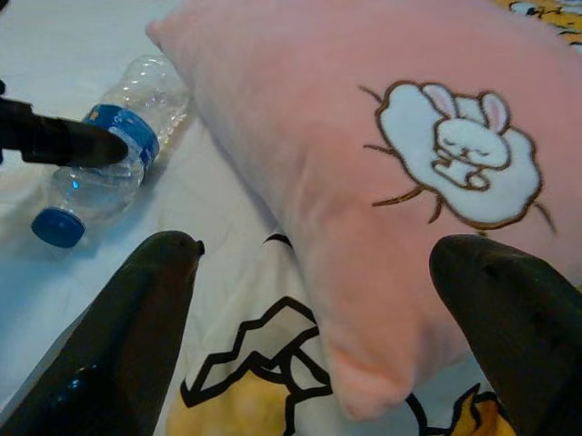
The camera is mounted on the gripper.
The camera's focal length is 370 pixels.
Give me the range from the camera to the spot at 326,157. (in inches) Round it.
7 in.
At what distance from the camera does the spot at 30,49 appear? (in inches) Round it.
19 in.
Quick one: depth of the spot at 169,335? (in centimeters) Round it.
8 cm.
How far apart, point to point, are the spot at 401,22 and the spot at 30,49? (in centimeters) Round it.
48 cm.
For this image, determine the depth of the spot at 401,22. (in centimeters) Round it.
22 cm.
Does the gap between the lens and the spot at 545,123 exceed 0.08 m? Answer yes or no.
Yes.
